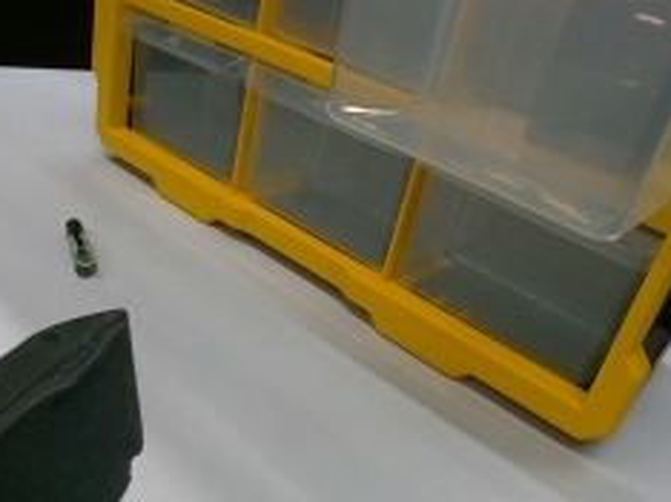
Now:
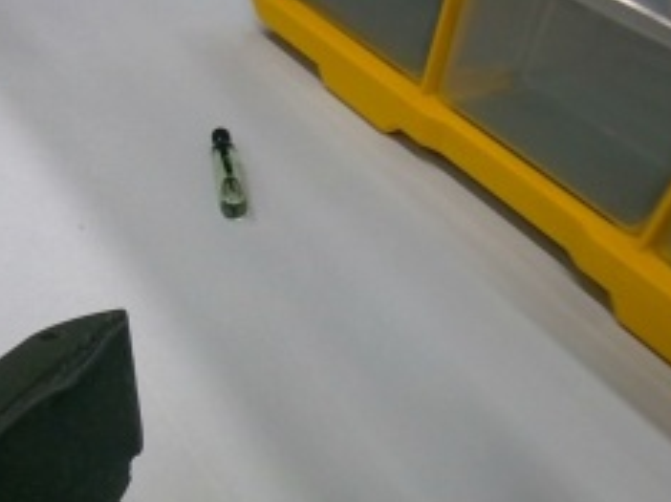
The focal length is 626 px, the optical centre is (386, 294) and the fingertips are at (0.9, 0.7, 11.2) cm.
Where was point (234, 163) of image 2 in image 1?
[85, 240]
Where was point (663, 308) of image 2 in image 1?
[404, 317]
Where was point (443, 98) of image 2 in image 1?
[247, 194]
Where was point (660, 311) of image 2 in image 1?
[403, 319]
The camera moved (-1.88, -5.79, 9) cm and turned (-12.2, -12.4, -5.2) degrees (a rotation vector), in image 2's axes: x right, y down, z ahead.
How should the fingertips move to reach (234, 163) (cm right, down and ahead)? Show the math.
Same point in image 1: (85, 240)
Lens distortion: small
With the camera's turn undone = (85, 240) rotated by (12.2, 12.4, 5.2) degrees = (241, 89)
Shift in y = 89 - 163 = -74 px
Pixels from centre = 89 - 294 = -205 px
Depth = (focal length * move down - pixels from centre * move ahead) / shift = (626 * (-5.79) - (-205) * 9) / (-74) = (-3624.54 - (-1845)) / (-74) = -1779.54 / (-74) = 24.0 cm
Right of the camera = (x - centre x) * depth / focal length = (234 - 386) * 24.0 / 626 = -5.8 cm
Down from the camera = (y - centre y) * depth / focal length = (163 - 294) * 24.0 / 626 = -5.0 cm
From the fingertips = (right, down, depth) - fingertips = (-5.8, -5.0, 24.0) - (0.9, 0.7, 11.2) = (-6.7, -5.7, 12.8) cm
Is that point where the fingertips would close? no
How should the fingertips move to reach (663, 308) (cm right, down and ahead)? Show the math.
Same point in image 1: (404, 317)
Lens distortion: small
With the camera's turn undone = (404, 317) rotated by (12.2, 12.4, 5.2) degrees = (548, 189)
Shift in y = 189 - 308 = -119 px
Pixels from centre = 189 - 294 = -105 px
Depth = (focal length * move down - pixels from centre * move ahead) / shift = (626 * (-5.79) - (-105) * 9) / (-119) = (-3624.54 - (-945)) / (-119) = -2679.54 / (-119) = 22.5 cm
Right of the camera = (x - centre x) * depth / focal length = (663 - 386) * 22.5 / 626 = 10.0 cm
Down from the camera = (y - centre y) * depth / focal length = (308 - 294) * 22.5 / 626 = 0.5 cm
From the fingertips = (right, down, depth) - fingertips = (10.0, 0.5, 22.5) - (0.9, 0.7, 11.2) = (9.1, -0.2, 11.3) cm
Is that point where the fingertips would close? no
